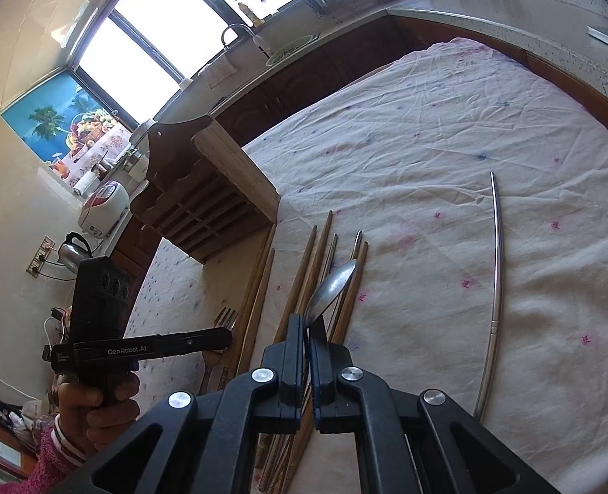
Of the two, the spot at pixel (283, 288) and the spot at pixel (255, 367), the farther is the spot at pixel (283, 288).
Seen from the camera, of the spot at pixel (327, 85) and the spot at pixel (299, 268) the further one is the spot at pixel (327, 85).
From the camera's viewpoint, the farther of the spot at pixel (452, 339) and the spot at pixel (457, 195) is the spot at pixel (457, 195).
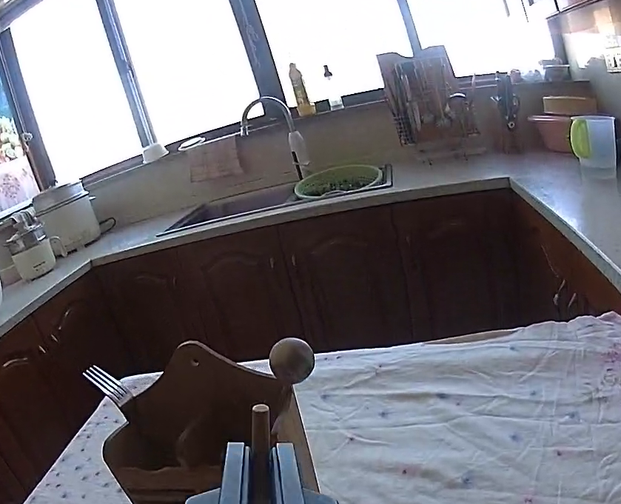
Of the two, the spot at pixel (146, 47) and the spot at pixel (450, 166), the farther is the spot at pixel (146, 47).
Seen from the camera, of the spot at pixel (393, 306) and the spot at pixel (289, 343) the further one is the spot at pixel (393, 306).
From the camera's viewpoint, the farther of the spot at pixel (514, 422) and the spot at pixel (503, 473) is the spot at pixel (514, 422).
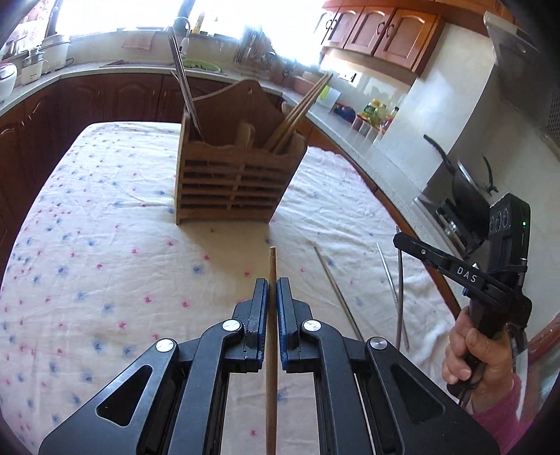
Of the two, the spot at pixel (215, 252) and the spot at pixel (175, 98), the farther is the spot at pixel (175, 98).
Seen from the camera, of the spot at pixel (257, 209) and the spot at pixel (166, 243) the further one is the spot at pixel (257, 209).
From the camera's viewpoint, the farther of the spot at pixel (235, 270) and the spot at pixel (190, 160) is the spot at pixel (235, 270).
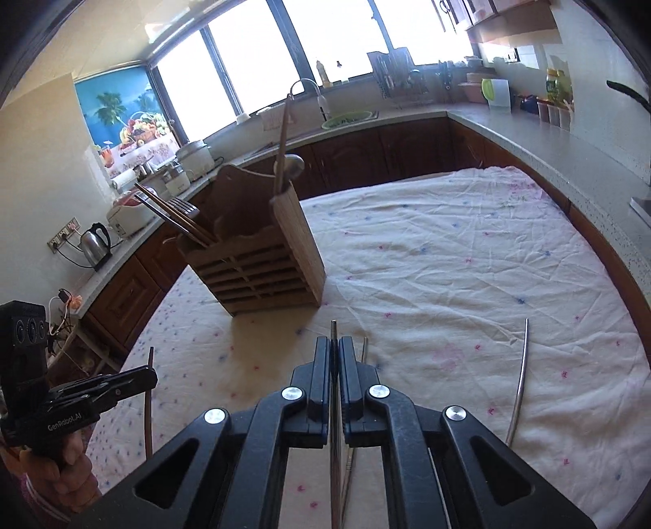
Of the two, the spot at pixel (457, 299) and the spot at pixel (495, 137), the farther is the spot at pixel (495, 137).
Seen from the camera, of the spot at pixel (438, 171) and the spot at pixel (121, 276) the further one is the spot at pixel (438, 171).
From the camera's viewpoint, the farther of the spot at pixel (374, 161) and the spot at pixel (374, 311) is the spot at pixel (374, 161).
